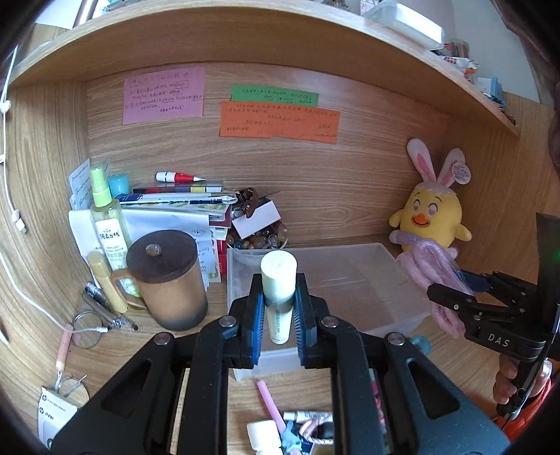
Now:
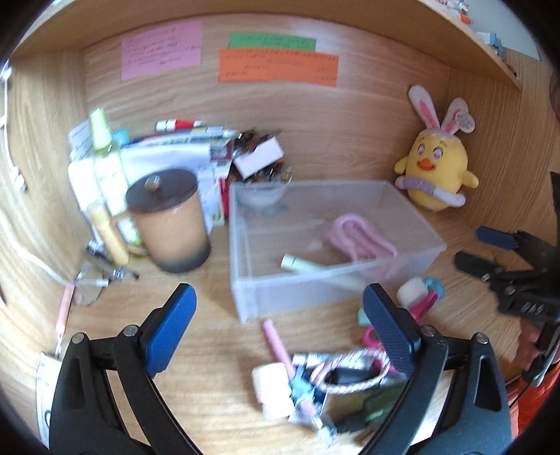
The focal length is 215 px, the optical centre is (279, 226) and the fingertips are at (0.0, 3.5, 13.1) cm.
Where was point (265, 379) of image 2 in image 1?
[258, 432]
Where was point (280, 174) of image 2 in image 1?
[276, 234]
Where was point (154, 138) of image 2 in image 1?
[154, 193]
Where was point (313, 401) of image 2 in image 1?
[301, 450]
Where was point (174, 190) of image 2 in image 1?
[174, 259]
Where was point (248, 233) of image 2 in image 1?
[244, 294]
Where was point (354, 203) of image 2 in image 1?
[346, 267]
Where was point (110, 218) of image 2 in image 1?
[110, 273]
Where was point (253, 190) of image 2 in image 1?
[250, 254]
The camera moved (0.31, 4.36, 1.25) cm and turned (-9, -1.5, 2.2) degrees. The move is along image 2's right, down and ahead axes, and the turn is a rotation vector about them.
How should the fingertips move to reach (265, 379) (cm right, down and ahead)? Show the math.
Match in image 1: (258, 432)
Lens distortion: too large to triangulate
Depth ~ 14.7 cm
Right of the camera ~ -1.2 cm
Down from the camera ~ 12.8 cm
From the fingertips = (right, down, depth) - fingertips = (-1.2, 12.8, 14.7) - (0.0, 3.5, 13.1) = (-1.2, 9.3, 1.6) cm
If I closed now, would that point be between the fingertips? no
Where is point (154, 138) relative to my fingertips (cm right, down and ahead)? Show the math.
Match in image 1: (154, 193)
Lens distortion: too large to triangulate
Depth ~ 24.8 cm
Right of the camera ~ -17.5 cm
Down from the camera ~ -12.4 cm
From the fingertips = (right, down, depth) - fingertips = (-17.5, -12.4, 24.8) - (0.0, 3.5, 13.1) = (-17.5, -15.9, 11.7) cm
If I closed now, would that point be between the fingertips? no
